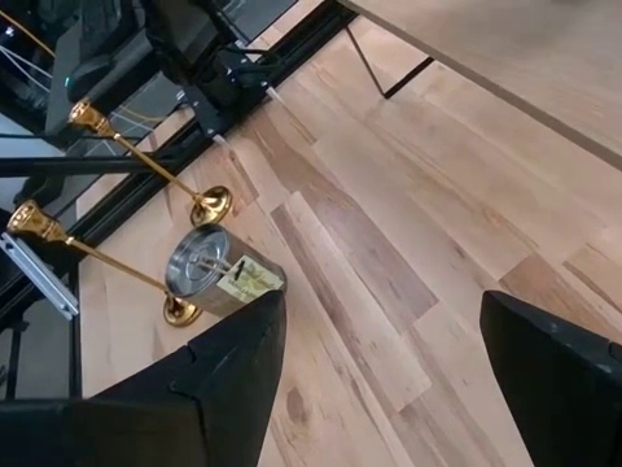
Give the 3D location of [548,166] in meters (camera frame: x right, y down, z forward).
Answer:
(0.206, -0.058, 0.344)

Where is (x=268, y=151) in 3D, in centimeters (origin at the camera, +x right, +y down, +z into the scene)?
(-5.6, -11.3, 58.4)

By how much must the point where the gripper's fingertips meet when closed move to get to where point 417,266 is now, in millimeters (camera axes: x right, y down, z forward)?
(75, 11, 260)

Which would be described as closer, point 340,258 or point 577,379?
point 577,379

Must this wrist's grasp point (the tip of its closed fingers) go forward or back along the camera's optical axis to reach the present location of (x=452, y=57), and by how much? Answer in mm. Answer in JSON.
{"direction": "forward", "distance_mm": 151}

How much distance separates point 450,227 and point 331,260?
0.124 meters

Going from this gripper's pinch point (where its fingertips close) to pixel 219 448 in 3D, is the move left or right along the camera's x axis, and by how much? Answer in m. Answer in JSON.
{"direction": "left", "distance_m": 0.035}

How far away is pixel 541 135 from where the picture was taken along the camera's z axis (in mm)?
363

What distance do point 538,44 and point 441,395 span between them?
242mm

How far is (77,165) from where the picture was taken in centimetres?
62.1

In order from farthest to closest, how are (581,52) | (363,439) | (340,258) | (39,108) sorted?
1. (39,108)
2. (340,258)
3. (363,439)
4. (581,52)

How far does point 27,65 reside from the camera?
10.746ft

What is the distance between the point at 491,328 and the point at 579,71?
0.176m

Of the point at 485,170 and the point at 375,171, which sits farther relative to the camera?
the point at 375,171

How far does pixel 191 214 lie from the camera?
598 millimetres

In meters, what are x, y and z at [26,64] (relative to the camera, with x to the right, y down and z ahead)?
(-2.067, -1.237, 3.262)

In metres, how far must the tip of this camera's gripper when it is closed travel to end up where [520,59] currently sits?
0.194

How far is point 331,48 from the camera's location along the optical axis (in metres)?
0.630

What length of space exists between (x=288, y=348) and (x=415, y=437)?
0.481 ft

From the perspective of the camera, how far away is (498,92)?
0.232m

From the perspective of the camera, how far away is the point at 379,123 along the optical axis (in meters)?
0.489

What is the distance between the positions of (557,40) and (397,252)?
217mm

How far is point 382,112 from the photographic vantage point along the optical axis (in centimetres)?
49.6

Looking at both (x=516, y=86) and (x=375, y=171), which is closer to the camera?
(x=516, y=86)

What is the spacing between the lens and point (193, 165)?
2.224 feet

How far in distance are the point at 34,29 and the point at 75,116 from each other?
3.637m

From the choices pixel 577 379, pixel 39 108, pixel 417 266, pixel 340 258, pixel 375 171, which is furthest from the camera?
pixel 39 108
